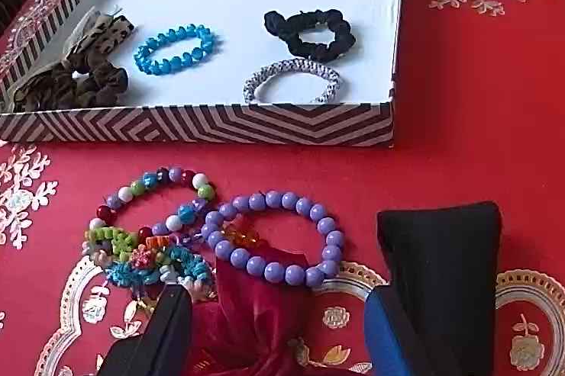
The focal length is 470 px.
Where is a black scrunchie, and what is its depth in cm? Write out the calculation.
Pixel: (285, 29)
Endpoints: (279, 37), (354, 35)
Apparent span = sqrt((354 - 279)**2 + (37 - 35)**2) = 75 px
Physical span ~ 5.3 cm
Depth = focal length * physical span / apparent span = 470 * 5.3 / 75 = 33.2 cm
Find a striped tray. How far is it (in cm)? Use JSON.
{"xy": [357, 125], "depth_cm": 25.1}
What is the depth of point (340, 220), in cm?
24.5
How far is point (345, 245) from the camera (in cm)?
23.6
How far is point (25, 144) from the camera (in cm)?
36.2
